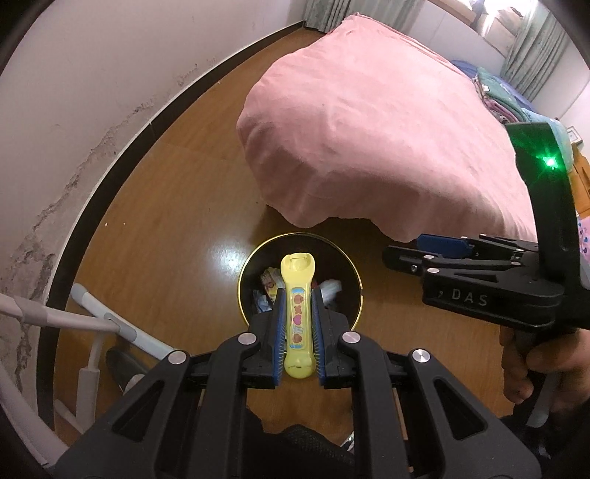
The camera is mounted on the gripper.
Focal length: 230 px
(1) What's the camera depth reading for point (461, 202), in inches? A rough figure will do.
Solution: 14 inches
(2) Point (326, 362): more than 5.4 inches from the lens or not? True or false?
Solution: false
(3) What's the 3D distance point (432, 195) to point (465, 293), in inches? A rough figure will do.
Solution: 13 inches
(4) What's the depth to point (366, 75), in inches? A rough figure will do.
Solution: 19 inches
